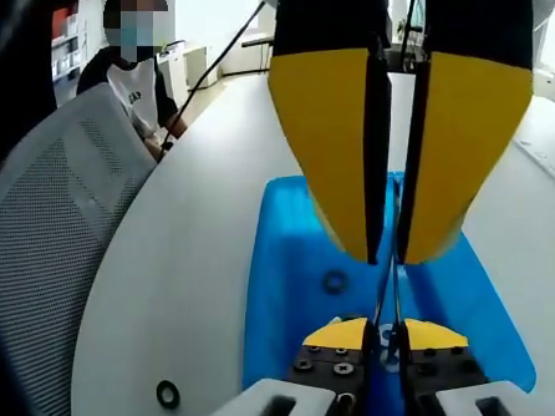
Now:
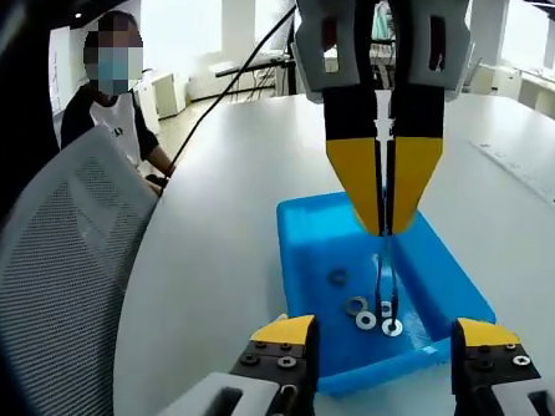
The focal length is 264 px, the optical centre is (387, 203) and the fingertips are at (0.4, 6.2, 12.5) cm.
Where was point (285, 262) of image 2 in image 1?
[260, 254]
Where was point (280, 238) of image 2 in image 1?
[260, 224]
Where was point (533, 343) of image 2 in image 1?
[550, 375]
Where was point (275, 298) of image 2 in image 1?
[246, 297]
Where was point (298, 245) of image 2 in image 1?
[287, 236]
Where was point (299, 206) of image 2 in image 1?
[296, 186]
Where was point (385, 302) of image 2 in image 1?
[387, 325]
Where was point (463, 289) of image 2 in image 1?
[490, 312]
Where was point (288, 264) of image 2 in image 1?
[264, 258]
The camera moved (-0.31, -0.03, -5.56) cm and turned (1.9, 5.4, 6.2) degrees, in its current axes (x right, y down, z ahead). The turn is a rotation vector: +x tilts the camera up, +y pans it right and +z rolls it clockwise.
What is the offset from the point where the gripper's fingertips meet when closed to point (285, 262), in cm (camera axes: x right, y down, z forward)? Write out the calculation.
Same point in image 1: (260, 254)
Lens distortion: large, but it has little effect on this depth
Corrected for the turn = (260, 254) rotated by (-1.9, -5.4, -6.2) degrees = (234, 282)
Disparity in x = 234 − 285 = -51 px
Pixels from centre = 234 − 387 = -153 px
Depth = (focal length × move right − pixels from centre × move ahead) / disparity = (264 × (-0.31) − (-153) × (-5.56)) / (-51) = (-81.84 − 850.68) / (-51) = -932.52 / (-51) = 18.3 cm
Right of the camera ≈ -7.6 cm
Down from the camera ≈ 4.4 cm
Offset = (right, down, depth) − fingertips = (-7.6, 4.4, 18.3) − (0.4, 6.2, 12.5) = (-8.0, -1.8, 5.8) cm
Between the fingers? no
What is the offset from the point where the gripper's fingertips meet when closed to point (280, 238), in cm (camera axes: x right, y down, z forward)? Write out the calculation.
Same point in image 1: (260, 224)
Lens distortion: large, but it has little effect on this depth
Corrected for the turn = (260, 224) rotated by (-1.9, -5.4, -6.2) degrees = (231, 250)
Disparity in x = 231 − 280 = -49 px
Pixels from centre = 231 − 387 = -156 px
Depth = (focal length × move right − pixels from centre × move ahead) / disparity = (264 × (-0.31) − (-156) × (-5.56)) / (-49) = (-81.84 − 867.36) / (-49) = -949.2 / (-49) = 19.4 cm
Right of the camera ≈ -8.4 cm
Down from the camera ≈ 2.8 cm
Offset = (right, down, depth) − fingertips = (-8.4, 2.8, 19.4) − (0.4, 6.2, 12.5) = (-8.8, -3.4, 6.9) cm
Between the fingers? no
